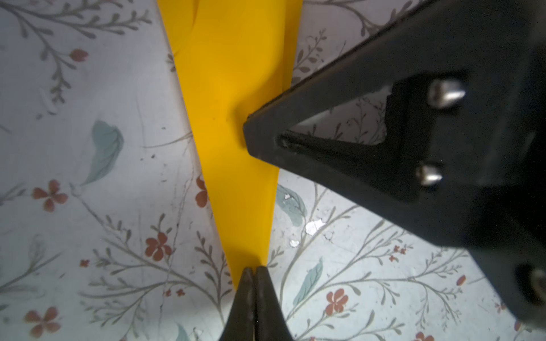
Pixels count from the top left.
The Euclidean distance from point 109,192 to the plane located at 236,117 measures 66 mm.
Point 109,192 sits 87 mm from the camera.
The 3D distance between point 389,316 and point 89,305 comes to 168 mm.
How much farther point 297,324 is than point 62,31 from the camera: 30 mm.
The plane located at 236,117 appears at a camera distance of 92 mm.
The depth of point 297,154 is 75 mm.
